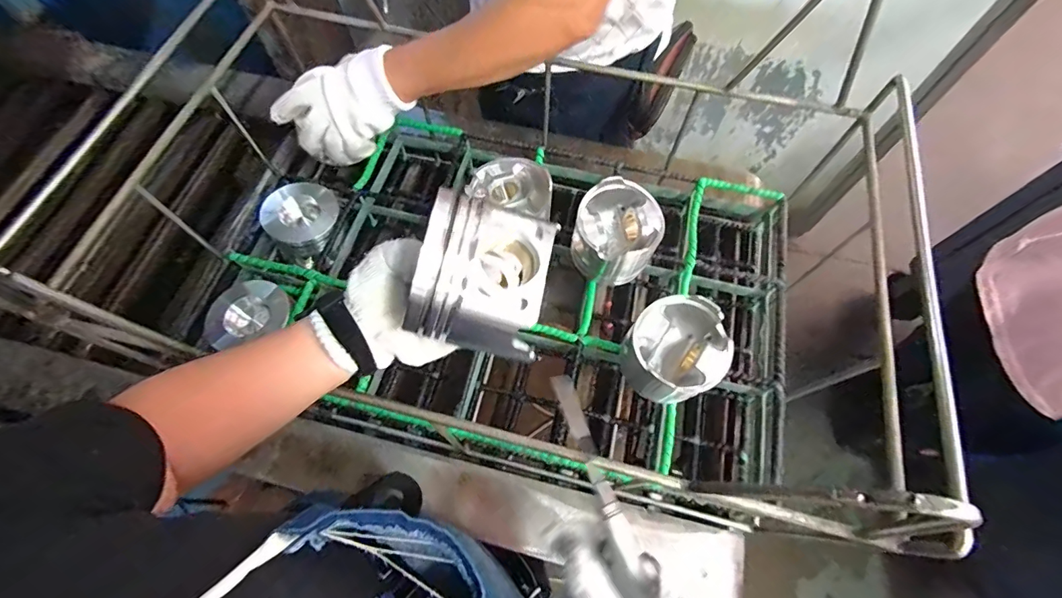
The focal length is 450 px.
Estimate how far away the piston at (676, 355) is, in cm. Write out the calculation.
Edges: (620, 351), (734, 351)
True size ≈ 13.8 cm
Size in the image = 734 − 620 = 114 px
Depth = focal length × true size ÷ size in the image = 450 × 13.8 ÷ 114 = 54.5 cm
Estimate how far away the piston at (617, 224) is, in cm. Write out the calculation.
Edges: (615, 176), (615, 286)
True size ≈ 15.0 cm
Size in the image = 286 − 176 = 110 px
Depth = focal length × true size ÷ size in the image = 450 × 15.0 ÷ 110 = 61.4 cm
